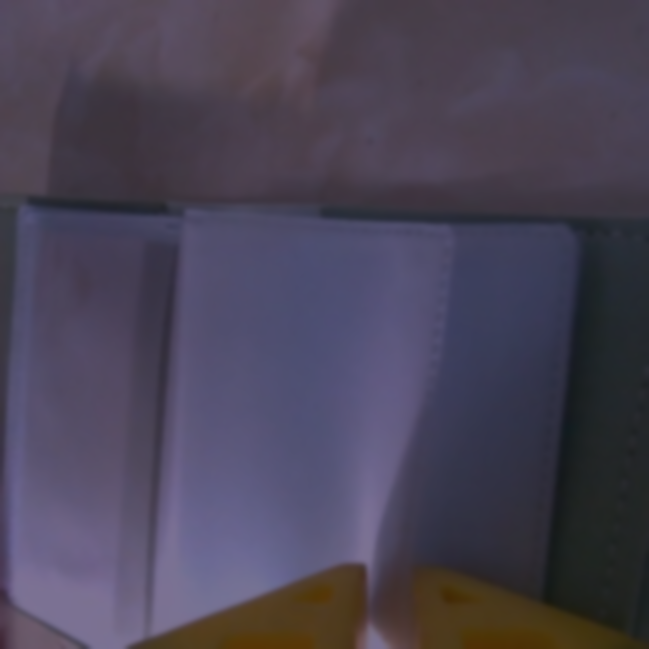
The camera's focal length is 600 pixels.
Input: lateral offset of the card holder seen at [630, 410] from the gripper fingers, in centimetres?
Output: right 3.2
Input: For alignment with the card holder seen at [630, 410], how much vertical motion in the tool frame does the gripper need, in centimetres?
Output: up 3.3
